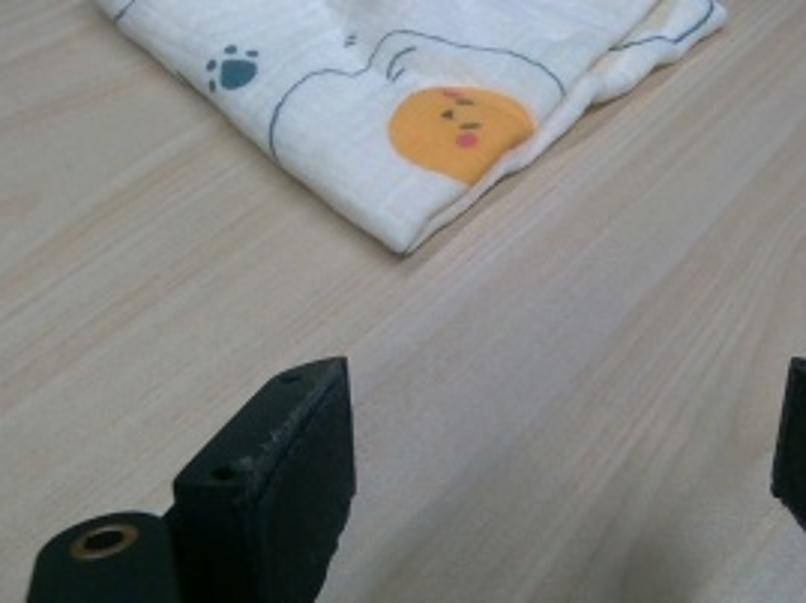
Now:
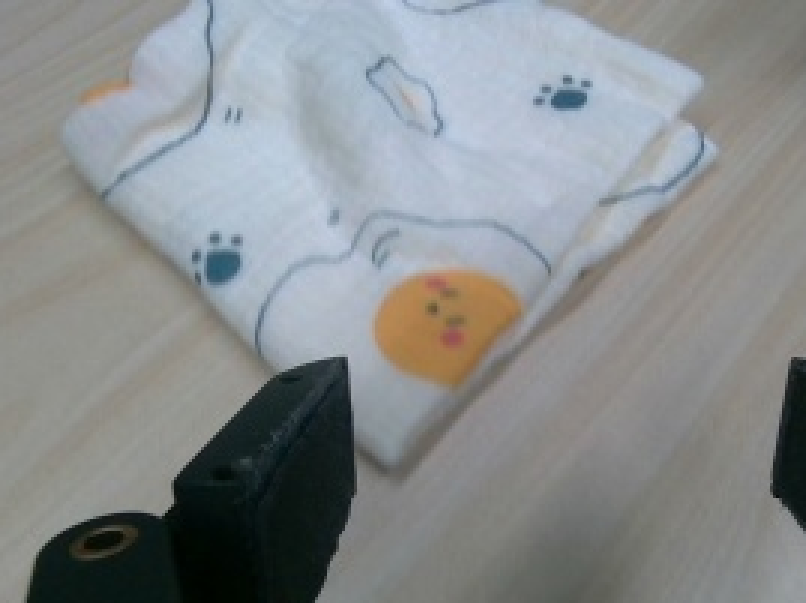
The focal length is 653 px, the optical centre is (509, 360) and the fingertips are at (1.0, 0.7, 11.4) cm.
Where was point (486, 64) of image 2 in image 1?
out of view
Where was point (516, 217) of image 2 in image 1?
[531, 46]
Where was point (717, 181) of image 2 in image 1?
[725, 43]
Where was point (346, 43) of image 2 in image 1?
out of view
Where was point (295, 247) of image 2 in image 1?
[311, 60]
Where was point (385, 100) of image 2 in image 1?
out of view
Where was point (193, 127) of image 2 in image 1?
out of view
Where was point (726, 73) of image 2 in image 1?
out of view
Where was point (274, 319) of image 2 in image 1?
[289, 115]
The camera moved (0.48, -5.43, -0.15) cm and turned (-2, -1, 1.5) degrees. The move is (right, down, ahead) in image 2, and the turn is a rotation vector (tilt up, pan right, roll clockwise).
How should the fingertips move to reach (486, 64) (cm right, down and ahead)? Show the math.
In image 1: out of view, so can't triangulate
Estimated depth ~ 20.7 cm
Right of the camera = (x - centre x) * depth / focal length = (486 - 509) * 20.7 / 653 = -0.7 cm
Down from the camera = (y - centre y) * depth / focal length = (64 - 360) * 20.7 / 653 = -9.4 cm
Offset = (right, down, depth) - fingertips = (-0.7, -9.4, 20.7) - (1.0, 0.7, 11.4) = (-1.7, -10.1, 9.3) cm
Would closing now pinch that exact spot? no
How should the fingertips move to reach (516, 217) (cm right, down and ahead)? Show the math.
In image 1: (531, 46)
Lens distortion: small
With the camera's turn undone = (531, 46) rotated by (2, 1, -1.5) degrees = (534, 17)
Disparity in y = 17 - 217 = -200 px
Pixels from centre = 17 - 360 = -343 px
Depth = (focal length * move down - pixels from centre * move ahead) / disparity = (653 * (-5.43) - (-343) * (-0.15)) / (-200) = (-3545.79 - 51.45) / (-200) = -3597.24 / (-200) = 18.0 cm
Right of the camera = (x - centre x) * depth / focal length = (516 - 509) * 18.0 / 653 = 0.2 cm
Down from the camera = (y - centre y) * depth / focal length = (217 - 360) * 18.0 / 653 = -3.9 cm
Offset = (right, down, depth) - fingertips = (0.2, -3.9, 18.0) - (1.0, 0.7, 11.4) = (-0.8, -4.6, 6.6) cm
Would closing now pinch that exact spot? no
